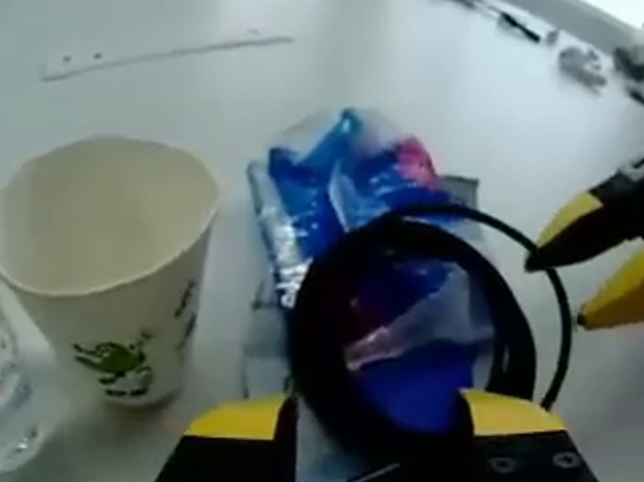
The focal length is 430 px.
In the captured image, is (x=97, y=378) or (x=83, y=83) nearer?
(x=97, y=378)

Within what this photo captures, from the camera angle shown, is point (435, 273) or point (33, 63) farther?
point (33, 63)

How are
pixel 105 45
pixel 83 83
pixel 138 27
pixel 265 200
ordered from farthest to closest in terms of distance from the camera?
pixel 138 27 > pixel 105 45 > pixel 83 83 > pixel 265 200

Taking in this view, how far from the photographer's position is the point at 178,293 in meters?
0.113

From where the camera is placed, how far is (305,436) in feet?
0.462

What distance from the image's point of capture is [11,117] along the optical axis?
25.9 centimetres

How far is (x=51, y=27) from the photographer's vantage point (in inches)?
15.87

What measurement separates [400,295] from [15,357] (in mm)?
139

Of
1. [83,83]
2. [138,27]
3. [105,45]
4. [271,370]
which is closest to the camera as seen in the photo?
[271,370]

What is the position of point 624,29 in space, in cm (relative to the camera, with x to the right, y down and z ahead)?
(154.5, -108.5, 159.9)

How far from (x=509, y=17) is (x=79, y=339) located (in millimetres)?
1266

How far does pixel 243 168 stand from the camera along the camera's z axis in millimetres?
266

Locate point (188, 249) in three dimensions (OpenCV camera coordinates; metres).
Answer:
(-0.034, 0.002, 0.105)

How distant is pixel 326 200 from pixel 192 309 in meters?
0.098

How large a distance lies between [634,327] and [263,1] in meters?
0.653

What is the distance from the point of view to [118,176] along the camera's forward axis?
13.1 centimetres

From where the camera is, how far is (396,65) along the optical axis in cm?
47.4

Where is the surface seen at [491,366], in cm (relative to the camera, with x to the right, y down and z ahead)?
(6.8, 5.2, 16.1)

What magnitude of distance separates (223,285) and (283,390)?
65mm

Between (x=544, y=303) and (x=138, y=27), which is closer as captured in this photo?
(x=544, y=303)

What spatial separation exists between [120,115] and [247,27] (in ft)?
0.877

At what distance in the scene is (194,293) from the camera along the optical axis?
126 millimetres

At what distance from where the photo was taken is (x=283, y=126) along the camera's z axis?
1.033 feet
